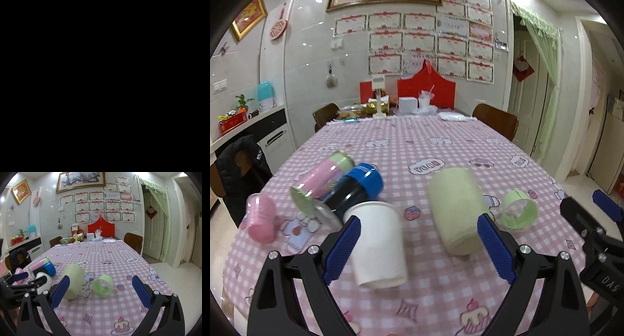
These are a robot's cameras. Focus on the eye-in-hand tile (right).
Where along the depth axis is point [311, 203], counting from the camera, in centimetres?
Estimated at 20.0 centimetres.
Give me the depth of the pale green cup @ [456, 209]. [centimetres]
Approximately 17.9 centimetres.
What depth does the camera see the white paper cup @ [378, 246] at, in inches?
It's 5.7 inches away.
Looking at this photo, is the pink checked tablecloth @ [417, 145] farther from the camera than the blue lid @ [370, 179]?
yes
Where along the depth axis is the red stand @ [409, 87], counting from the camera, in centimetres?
About 99.6 centimetres.
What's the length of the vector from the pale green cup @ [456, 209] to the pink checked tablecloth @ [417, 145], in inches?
Around 13.5 inches.
